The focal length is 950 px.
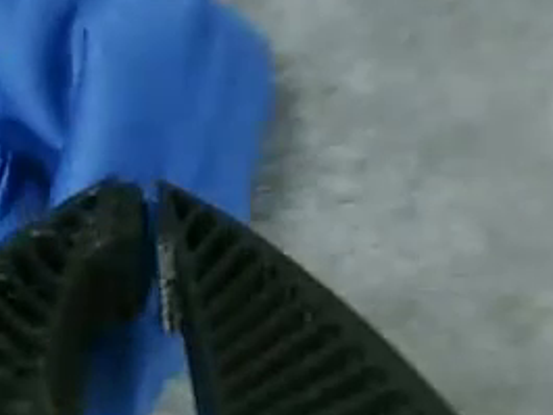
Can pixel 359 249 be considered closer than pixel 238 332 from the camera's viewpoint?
No

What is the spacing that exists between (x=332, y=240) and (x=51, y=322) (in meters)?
0.095

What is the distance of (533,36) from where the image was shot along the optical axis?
19.4 centimetres

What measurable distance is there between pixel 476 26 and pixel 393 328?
0.206ft

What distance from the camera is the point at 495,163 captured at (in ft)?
0.647

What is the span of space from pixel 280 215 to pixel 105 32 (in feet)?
0.188

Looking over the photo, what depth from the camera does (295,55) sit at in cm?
18.4

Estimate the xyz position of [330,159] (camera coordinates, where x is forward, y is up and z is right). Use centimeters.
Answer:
(18.9, 1.0, 1.1)

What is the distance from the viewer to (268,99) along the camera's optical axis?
178mm

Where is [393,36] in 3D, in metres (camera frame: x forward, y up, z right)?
(0.188, 0.034, 0.023)

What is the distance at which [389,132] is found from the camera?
0.626 feet

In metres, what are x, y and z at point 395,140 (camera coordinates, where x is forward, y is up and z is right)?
(0.191, 0.013, 0.024)

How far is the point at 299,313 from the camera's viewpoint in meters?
0.109

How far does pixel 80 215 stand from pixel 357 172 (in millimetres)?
81

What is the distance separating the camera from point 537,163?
19.9 cm

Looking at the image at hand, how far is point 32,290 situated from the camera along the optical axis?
0.108 metres

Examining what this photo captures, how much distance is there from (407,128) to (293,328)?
9.1cm

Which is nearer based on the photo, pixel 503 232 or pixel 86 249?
pixel 86 249

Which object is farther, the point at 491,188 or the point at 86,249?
the point at 491,188

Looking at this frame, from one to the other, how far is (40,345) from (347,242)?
100 millimetres

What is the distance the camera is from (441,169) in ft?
0.639
